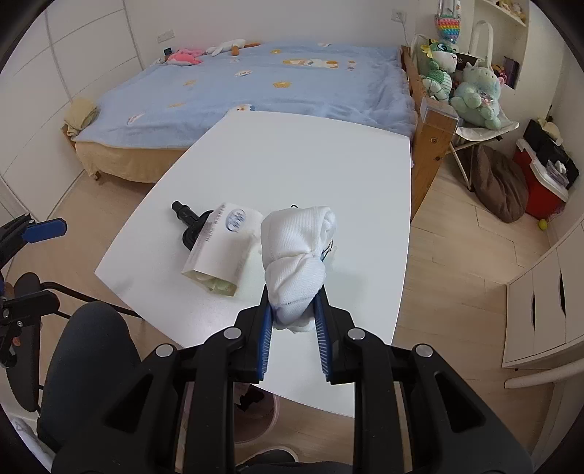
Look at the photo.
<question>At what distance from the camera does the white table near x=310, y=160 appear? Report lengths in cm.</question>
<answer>28.6 cm</answer>
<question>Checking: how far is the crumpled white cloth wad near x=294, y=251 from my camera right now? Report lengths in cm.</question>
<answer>11.9 cm</answer>
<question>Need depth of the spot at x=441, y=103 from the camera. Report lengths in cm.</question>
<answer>27.6 cm</answer>
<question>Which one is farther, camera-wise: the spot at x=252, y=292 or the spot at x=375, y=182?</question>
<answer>The spot at x=375, y=182</answer>
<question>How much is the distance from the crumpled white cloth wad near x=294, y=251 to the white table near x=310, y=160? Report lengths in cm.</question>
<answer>20.1 cm</answer>
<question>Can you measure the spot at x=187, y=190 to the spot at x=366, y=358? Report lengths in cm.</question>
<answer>28.7 cm</answer>
